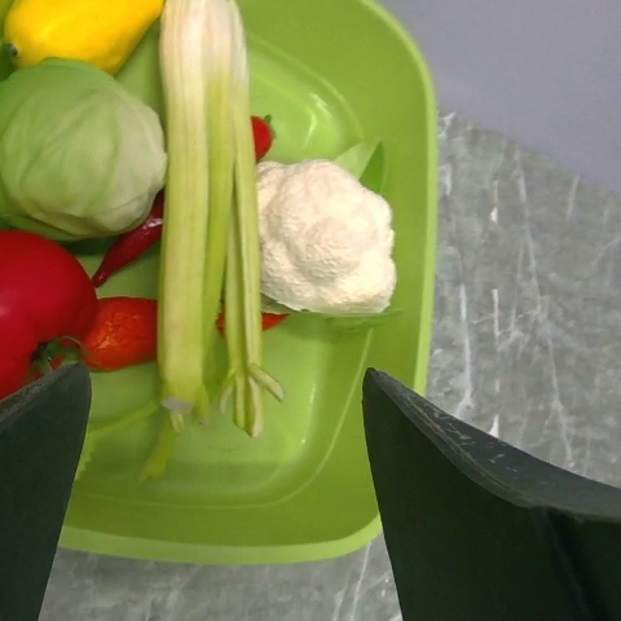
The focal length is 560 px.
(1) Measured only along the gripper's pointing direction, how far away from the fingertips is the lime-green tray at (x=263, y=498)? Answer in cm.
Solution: 5 centimetres.
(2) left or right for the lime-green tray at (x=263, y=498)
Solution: Right.
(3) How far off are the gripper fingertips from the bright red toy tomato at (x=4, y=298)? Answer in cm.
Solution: 13 centimetres.
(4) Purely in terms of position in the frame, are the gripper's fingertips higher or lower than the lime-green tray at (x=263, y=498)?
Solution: Higher.
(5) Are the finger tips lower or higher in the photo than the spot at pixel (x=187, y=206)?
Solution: Lower.
